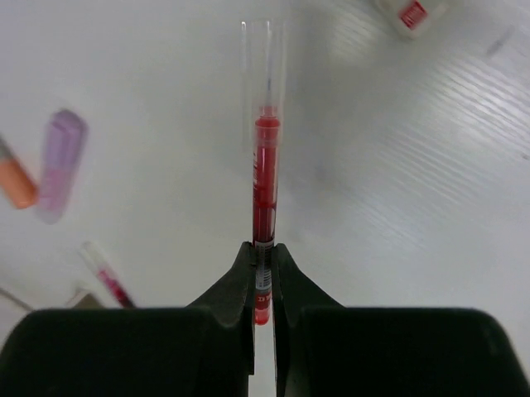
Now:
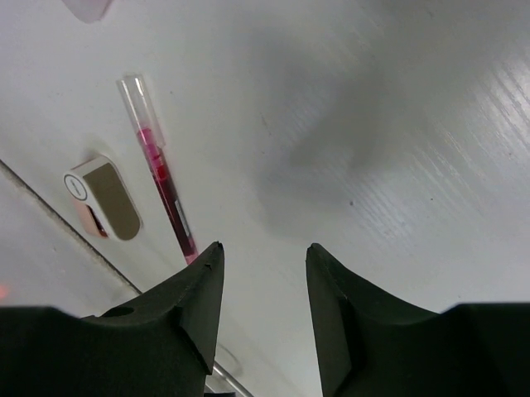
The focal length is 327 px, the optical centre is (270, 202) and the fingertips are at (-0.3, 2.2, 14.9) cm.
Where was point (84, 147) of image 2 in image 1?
[73, 286]
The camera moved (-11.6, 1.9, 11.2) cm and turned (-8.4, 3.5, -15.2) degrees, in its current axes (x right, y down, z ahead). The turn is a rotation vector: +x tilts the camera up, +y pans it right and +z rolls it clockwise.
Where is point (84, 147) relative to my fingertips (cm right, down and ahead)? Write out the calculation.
Same point in image 1: (73, 286)
Lens distortion: too large to triangulate
Estimated depth ~ 23.8 cm
Right of the camera ~ -13.7 cm
Down from the camera ~ -4.0 cm
From the fingertips = (right, down, depth) - fingertips = (-13.7, -4.0, 23.8) - (-0.3, 2.2, 14.9) = (-13.4, -6.2, 8.9) cm
Would the fingertips close on that exact spot? no
